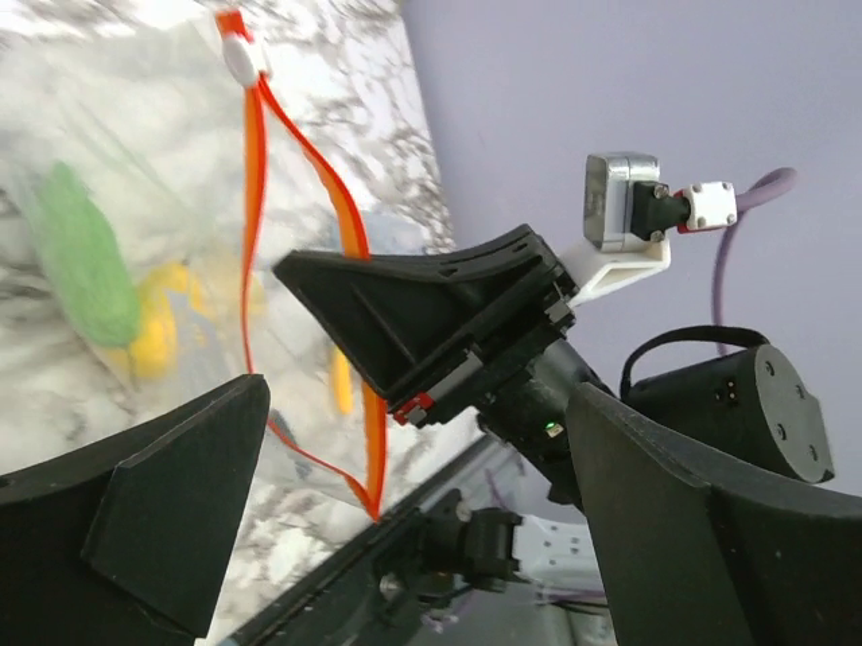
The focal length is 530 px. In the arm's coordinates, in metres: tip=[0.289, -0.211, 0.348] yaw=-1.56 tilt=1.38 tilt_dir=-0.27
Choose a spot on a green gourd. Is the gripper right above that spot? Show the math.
Green gourd: pixel (85, 268)
Where the gripper would land: left of the image
Gap right in the image ≈ 0.015 m
Gap up in the image ≈ 0.138 m
Image right, in the arm's axes = (cos(yaw), sin(yaw)) = (cos(-1.56), sin(-1.56)) = (0.011, -1.000)
Image up, in the arm's axes = (-sin(yaw), cos(yaw)) = (1.000, 0.011)
Move = gap right * image right + gap up * image up = 0.015 * (0.011, -1.000) + 0.138 * (1.000, 0.011) = (0.138, -0.013) m
Target = tip + move = (0.289, -0.211) + (0.138, -0.013) = (0.427, -0.224) m
Length of the move = sqrt(0.138^2 + (-0.013)^2) = 0.139 m
Lined up (within 0.02 m)? 0.139 >= 0.02, so no
